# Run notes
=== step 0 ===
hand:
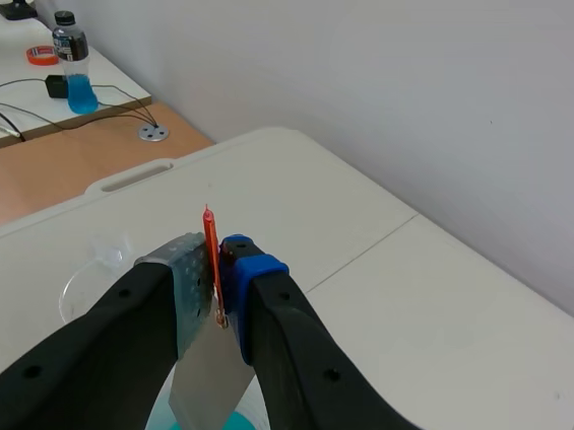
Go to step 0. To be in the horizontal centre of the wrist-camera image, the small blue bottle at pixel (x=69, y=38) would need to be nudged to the right.
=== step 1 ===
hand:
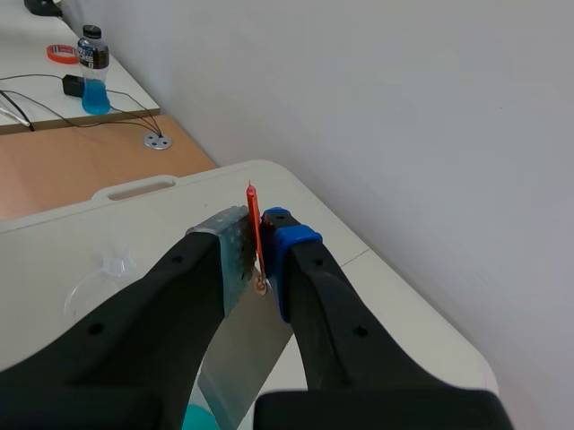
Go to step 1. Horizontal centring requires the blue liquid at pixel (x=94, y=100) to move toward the right.
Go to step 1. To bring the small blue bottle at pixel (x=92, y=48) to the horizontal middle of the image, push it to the right.
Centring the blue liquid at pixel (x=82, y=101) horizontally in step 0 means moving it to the right.
